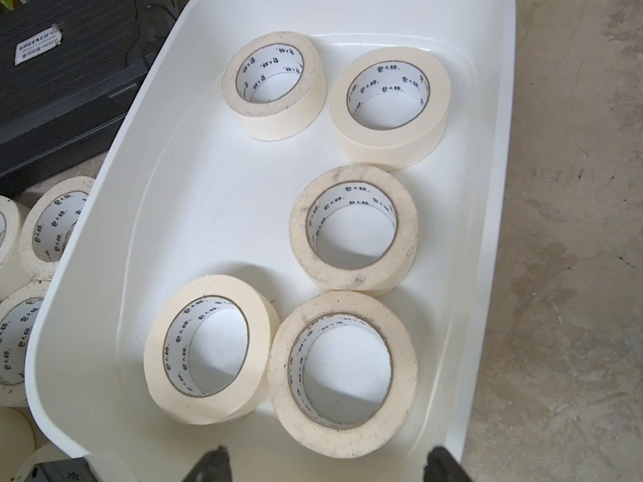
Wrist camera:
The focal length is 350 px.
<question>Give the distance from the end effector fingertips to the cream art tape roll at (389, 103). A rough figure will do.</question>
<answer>about 15 in</answer>
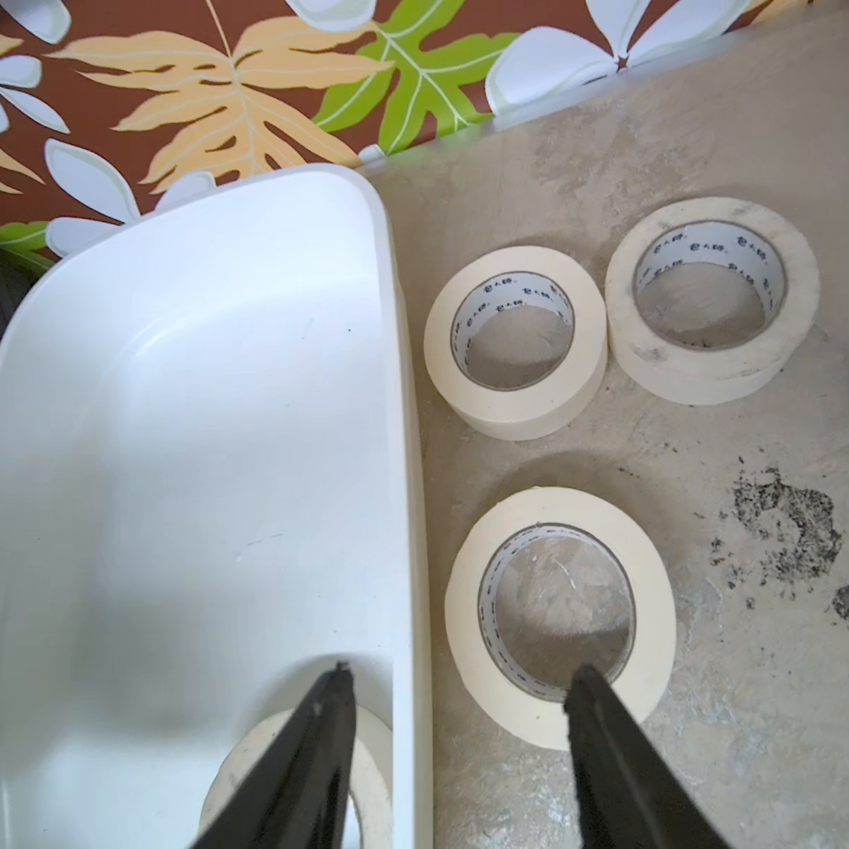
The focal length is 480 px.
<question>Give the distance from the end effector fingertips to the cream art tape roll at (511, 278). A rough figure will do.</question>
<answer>about 11 in</answer>
